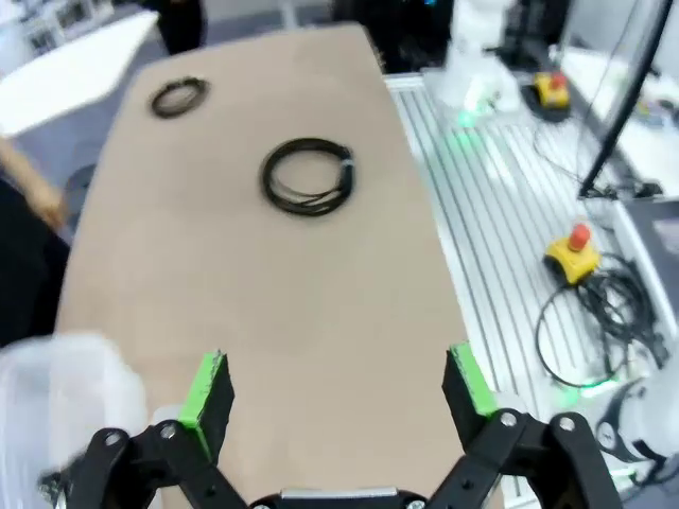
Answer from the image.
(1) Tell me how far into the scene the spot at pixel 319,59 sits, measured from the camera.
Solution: 773 mm.
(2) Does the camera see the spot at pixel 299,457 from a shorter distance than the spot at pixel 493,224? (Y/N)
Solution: Y.
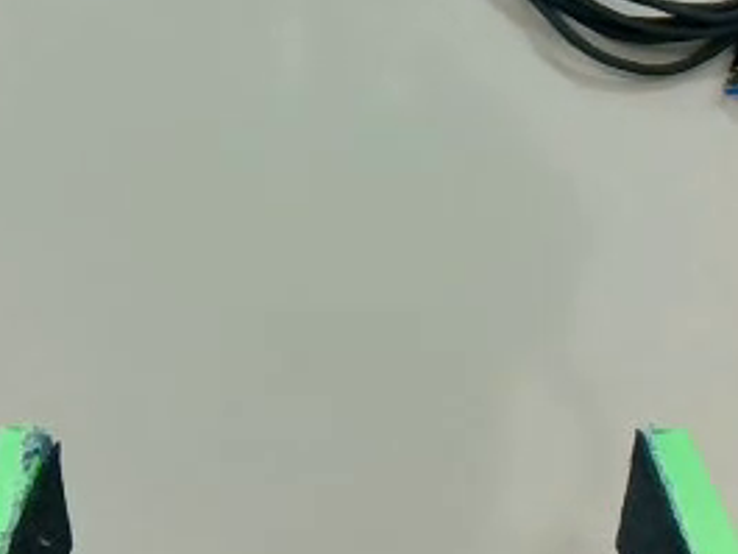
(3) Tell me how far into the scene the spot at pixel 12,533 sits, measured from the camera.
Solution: 111 mm.
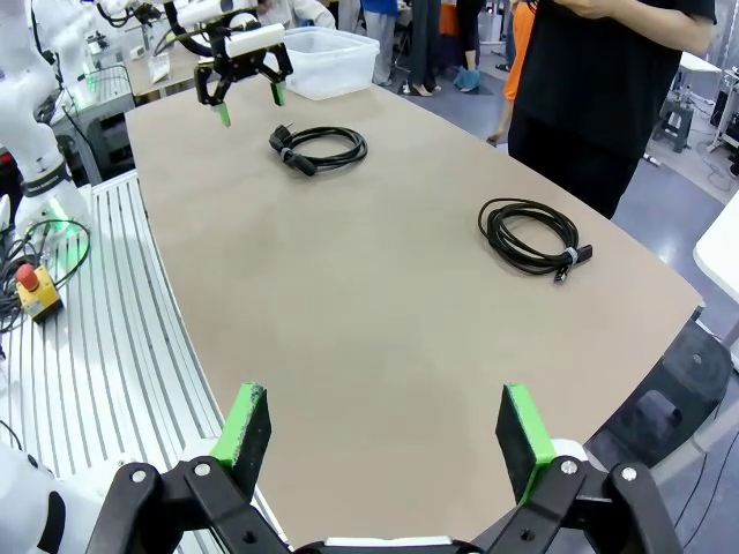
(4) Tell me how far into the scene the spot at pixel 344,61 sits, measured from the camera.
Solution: 827 mm.
